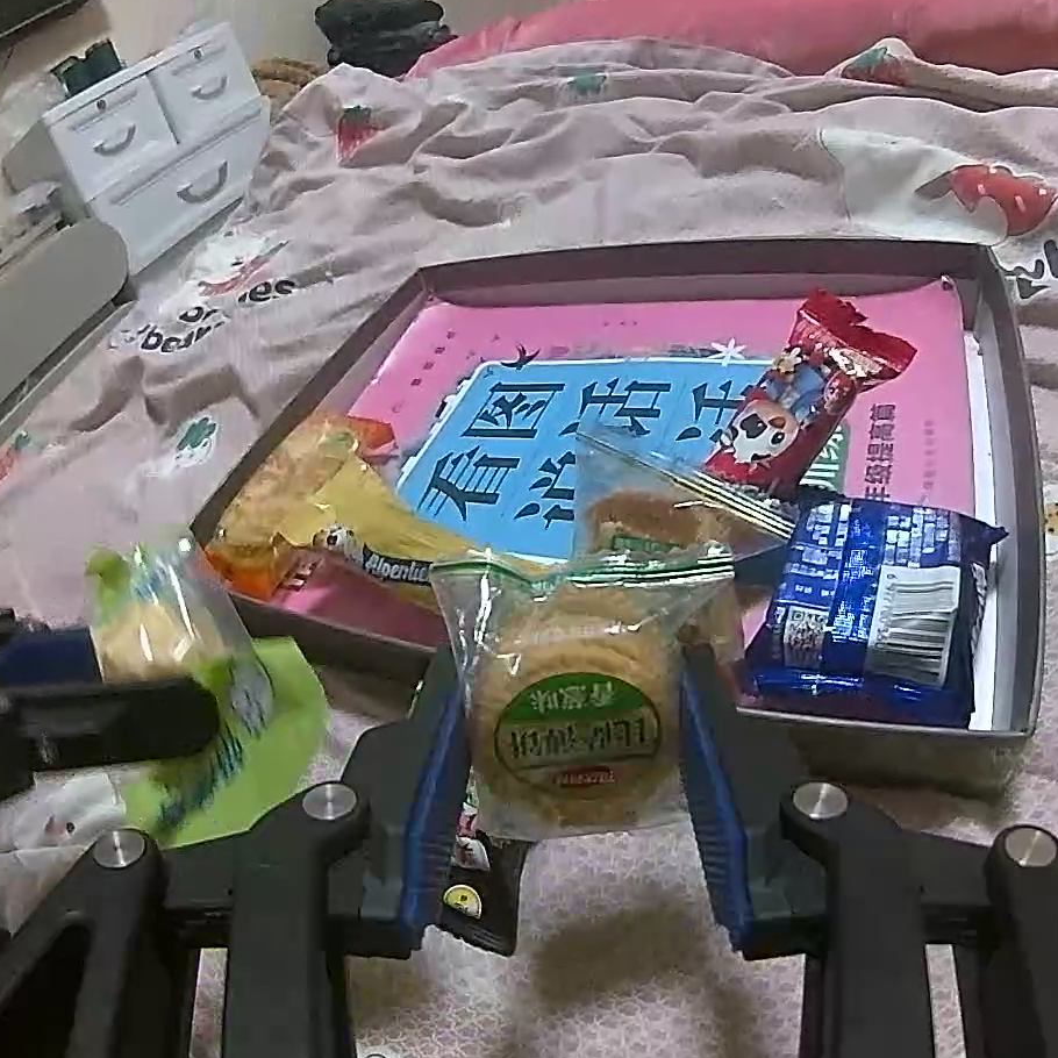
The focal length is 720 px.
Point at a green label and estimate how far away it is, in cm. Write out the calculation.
Location: (570, 730)
Edge pixels: (495, 730), (660, 730)
Size in pixels = 660 − 495 = 165 px
Real size ≈ 2.5 cm
Distance = focal length × real size ÷ size in pixels = 720 × 2.5 ÷ 165 = 10.9 cm
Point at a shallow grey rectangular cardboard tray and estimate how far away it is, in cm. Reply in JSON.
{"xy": [699, 267], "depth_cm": 33.0}
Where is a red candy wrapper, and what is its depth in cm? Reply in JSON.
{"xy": [834, 357], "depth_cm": 19.2}
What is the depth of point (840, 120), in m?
0.421
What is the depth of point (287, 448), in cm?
29.4
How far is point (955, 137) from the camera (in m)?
0.359
